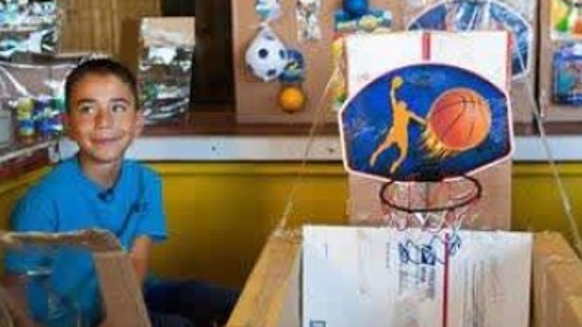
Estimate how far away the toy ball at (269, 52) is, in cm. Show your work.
Edges: (280, 38), (251, 75)
Actual size ≈ 10.7 cm
Size in pixels = sqrt((280 - 251)^2 + (75 - 38)^2) = 47 px
Focal length ≈ 780 px
Distance = focal length * actual size / size in pixels = 780 * 10.7 / 47 = 177.6 cm
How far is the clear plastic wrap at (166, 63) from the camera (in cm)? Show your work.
Edges: (166, 16), (166, 121)
Actual size ≈ 26.0 cm
Size in pixels = 121 - 16 = 105 px
Distance = focal length * actual size / size in pixels = 780 * 26.0 / 105 = 193.1 cm
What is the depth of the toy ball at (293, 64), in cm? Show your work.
Edges: (291, 48), (291, 84)
Actual size ≈ 8.3 cm
Size in pixels = 84 - 48 = 36 px
Distance = focal length * actual size / size in pixels = 780 * 8.3 / 36 = 179.8 cm
